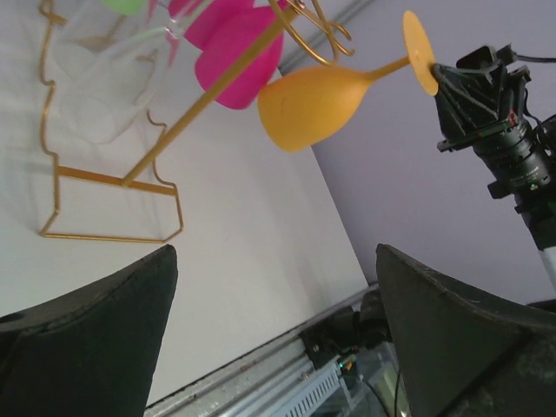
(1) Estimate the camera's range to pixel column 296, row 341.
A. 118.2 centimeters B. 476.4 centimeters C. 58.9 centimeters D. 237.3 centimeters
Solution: C
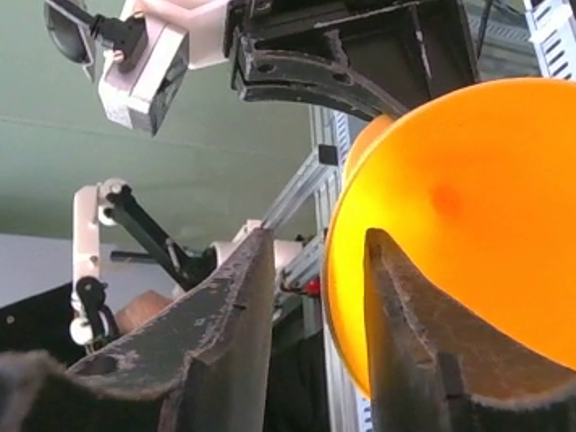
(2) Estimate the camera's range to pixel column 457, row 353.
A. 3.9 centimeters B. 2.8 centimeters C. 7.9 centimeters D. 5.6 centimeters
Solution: C
